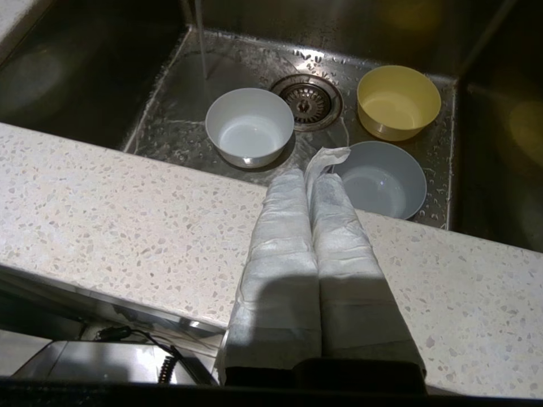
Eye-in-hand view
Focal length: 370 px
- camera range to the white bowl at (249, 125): 52 cm
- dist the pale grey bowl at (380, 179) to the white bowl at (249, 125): 20 cm
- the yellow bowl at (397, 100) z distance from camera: 53 cm
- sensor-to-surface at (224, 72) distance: 58 cm
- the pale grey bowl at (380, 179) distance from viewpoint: 47 cm
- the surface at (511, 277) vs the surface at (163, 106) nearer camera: the surface at (511, 277)
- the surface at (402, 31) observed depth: 53 cm
